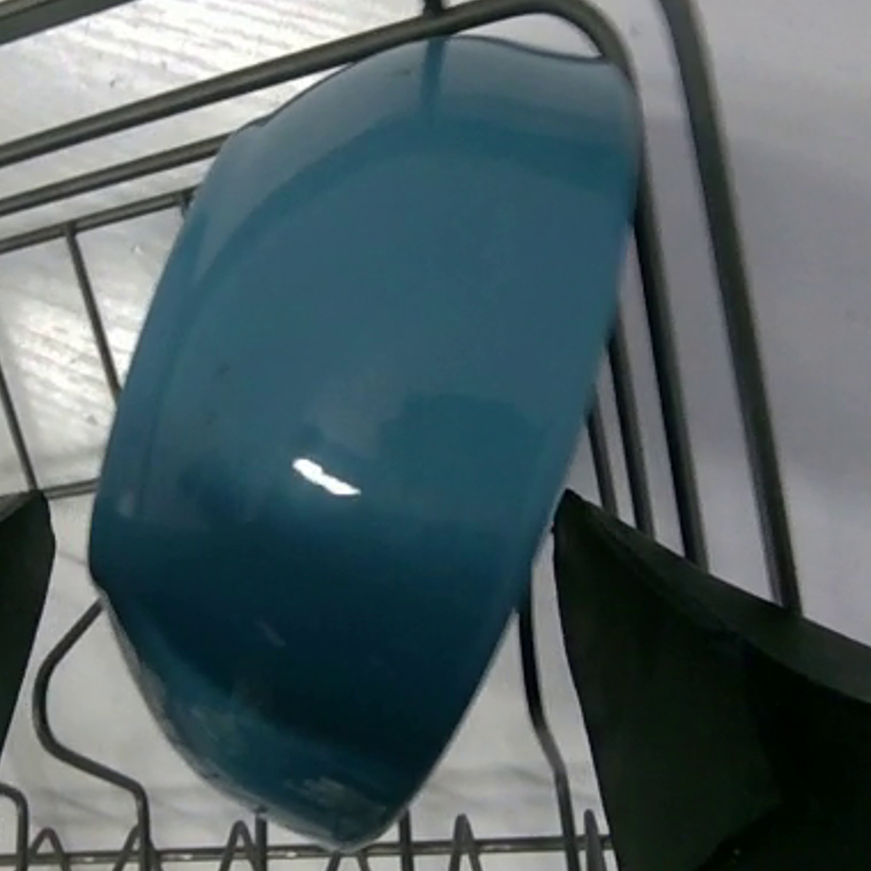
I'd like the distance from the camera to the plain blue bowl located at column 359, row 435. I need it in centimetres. 8.6 centimetres
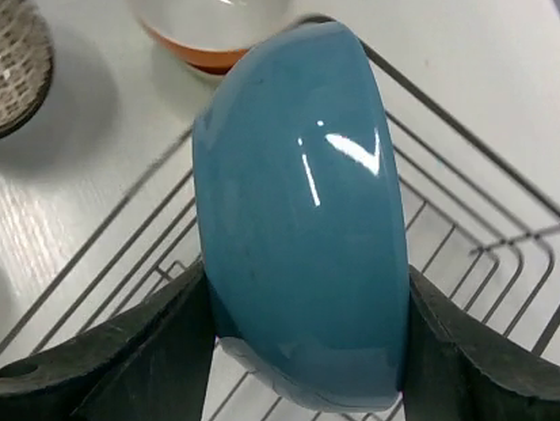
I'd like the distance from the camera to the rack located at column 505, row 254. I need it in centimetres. 45.7 centimetres
